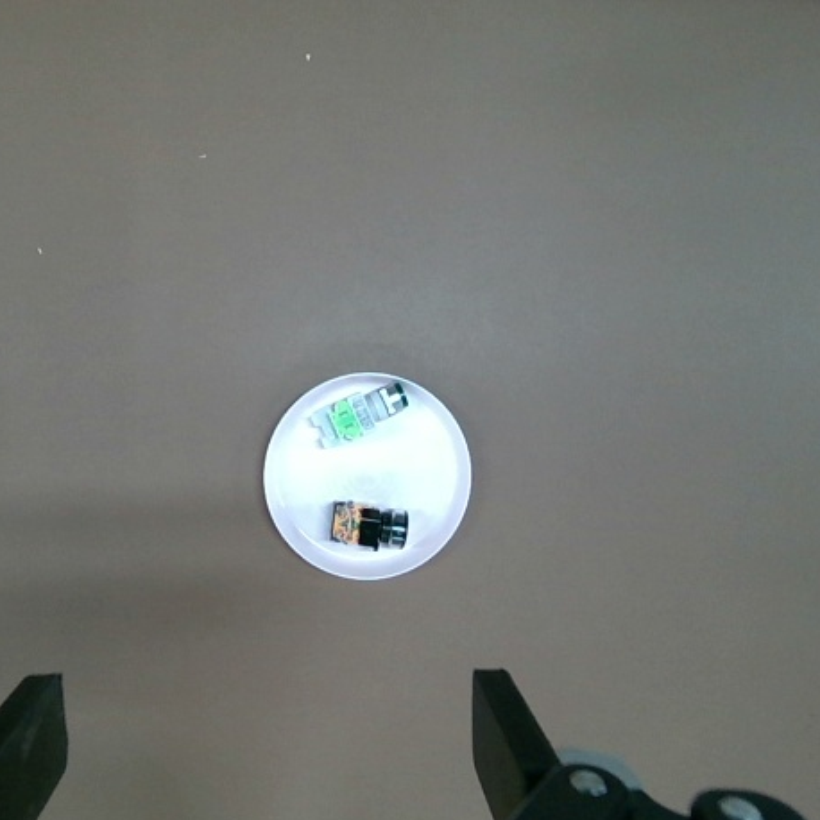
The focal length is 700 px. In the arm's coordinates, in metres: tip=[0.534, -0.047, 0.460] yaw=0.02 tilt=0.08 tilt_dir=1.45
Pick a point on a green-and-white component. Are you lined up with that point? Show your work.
Green-and-white component: pixel (360, 414)
Where the gripper would land: (291, 480)
Gap right in the picture ≈ 0.061 m
Gap up in the picture ≈ 0.059 m
Picture right, in the arm's axes = (cos(yaw), sin(yaw)) = (cos(0.02), sin(0.02)) = (1.000, 0.020)
Picture up, in the arm's axes = (-sin(yaw), cos(yaw)) = (-0.020, 1.000)
Move = gap right × picture right + gap up × picture up = 0.061 × (1.000, 0.020) + 0.059 × (-0.020, 1.000) = (0.060, 0.060) m
Target = tip + move = (0.534, -0.047) + (0.060, 0.060) = (0.594, 0.013) m
Length of the move = √(0.060² + 0.060²) = 0.085 m
Lined up (within 0.02 m)? 0.085 ≥ 0.02, so no
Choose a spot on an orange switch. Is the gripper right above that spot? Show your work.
Orange switch: pixel (367, 527)
Where the gripper would land: (291, 480)
Gap right in the picture ≈ 0.066 m
Gap up in the picture ≈ -0.040 m
Picture right, in the arm's axes = (cos(yaw), sin(yaw)) = (cos(0.02), sin(0.02)) = (1.000, 0.020)
Picture up, in the arm's axes = (-sin(yaw), cos(yaw)) = (-0.020, 1.000)
Move = gap right × picture right + gap up × picture up = 0.066 × (1.000, 0.020) + (-0.040) × (-0.020, 1.000) = (0.067, -0.039) m
Target = tip + move = (0.534, -0.047) + (0.067, -0.039) = (0.601, -0.086) m
Length of the move = √(0.067² + (-0.039)²) = 0.078 m
Lined up (within 0.02 m)? 0.078 ≥ 0.02, so no
